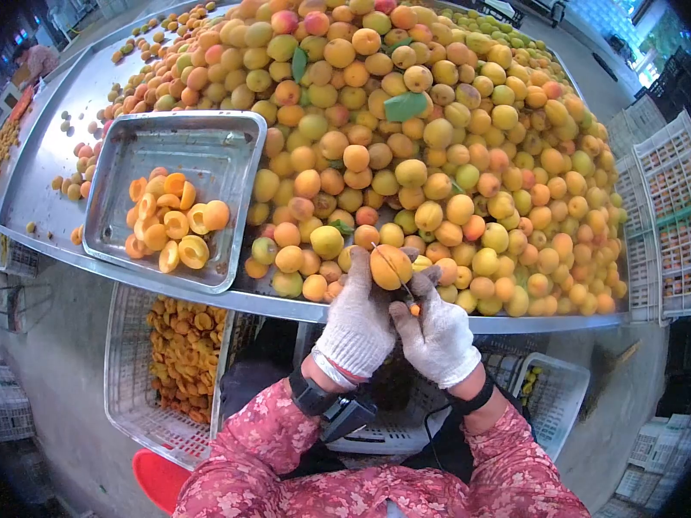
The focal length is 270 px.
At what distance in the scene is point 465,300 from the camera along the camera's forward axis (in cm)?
37.0

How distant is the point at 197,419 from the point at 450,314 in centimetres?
82.6

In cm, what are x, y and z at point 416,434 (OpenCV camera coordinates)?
(17.4, 43.6, 53.7)

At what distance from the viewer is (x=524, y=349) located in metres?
0.791

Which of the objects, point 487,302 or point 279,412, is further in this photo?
point 487,302

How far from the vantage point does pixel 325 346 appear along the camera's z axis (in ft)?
0.833

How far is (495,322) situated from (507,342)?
61.1cm

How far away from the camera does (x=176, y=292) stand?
32.2 cm

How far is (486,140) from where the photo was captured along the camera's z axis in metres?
0.359

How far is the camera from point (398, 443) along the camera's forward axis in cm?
49.1

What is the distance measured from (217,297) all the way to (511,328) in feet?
1.477

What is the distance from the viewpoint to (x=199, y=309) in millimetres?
649

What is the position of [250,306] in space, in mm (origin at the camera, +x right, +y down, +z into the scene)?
(-124, 63, 330)

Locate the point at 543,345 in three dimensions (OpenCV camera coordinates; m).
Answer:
(0.773, 0.344, 0.784)

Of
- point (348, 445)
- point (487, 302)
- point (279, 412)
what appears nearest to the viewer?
point (279, 412)

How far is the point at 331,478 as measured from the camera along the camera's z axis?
0.798 feet

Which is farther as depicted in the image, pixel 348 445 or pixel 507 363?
pixel 507 363

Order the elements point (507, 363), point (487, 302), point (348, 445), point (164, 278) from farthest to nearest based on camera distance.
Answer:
point (507, 363) → point (348, 445) → point (487, 302) → point (164, 278)

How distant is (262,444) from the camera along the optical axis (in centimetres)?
23.0

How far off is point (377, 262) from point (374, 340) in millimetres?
78

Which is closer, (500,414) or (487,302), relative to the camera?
(500,414)

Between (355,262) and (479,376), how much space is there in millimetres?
197

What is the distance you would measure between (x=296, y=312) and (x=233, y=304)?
8.7 centimetres
